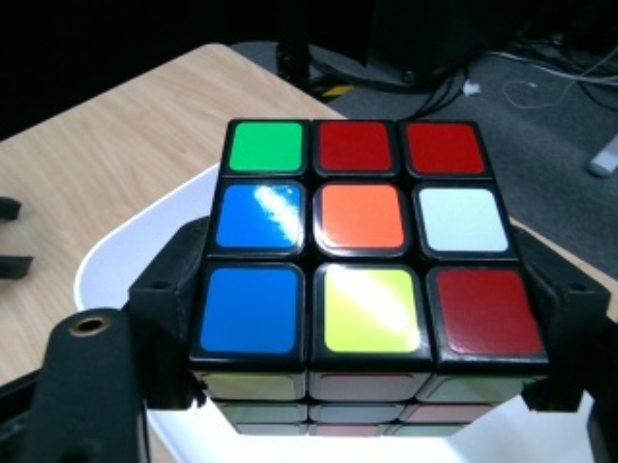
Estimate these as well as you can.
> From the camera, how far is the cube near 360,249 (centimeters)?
8.2 cm
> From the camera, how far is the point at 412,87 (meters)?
1.577 m
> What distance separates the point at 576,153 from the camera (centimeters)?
140.6 cm
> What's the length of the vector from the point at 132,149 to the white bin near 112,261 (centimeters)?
29.2 cm
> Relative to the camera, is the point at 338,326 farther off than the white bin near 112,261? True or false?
False
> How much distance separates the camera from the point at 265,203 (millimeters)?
89 mm
